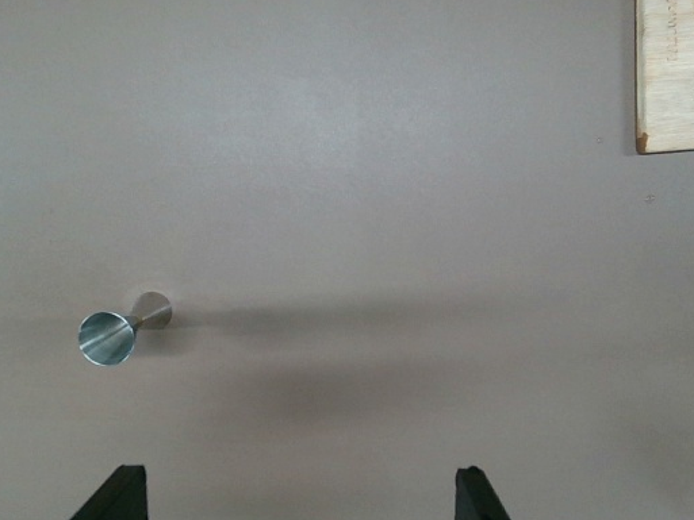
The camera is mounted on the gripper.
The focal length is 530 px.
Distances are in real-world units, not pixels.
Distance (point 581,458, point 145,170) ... 560 mm.
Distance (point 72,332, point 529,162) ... 509 mm.
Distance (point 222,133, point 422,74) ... 207 mm.
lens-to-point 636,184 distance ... 540 mm.
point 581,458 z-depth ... 575 mm.
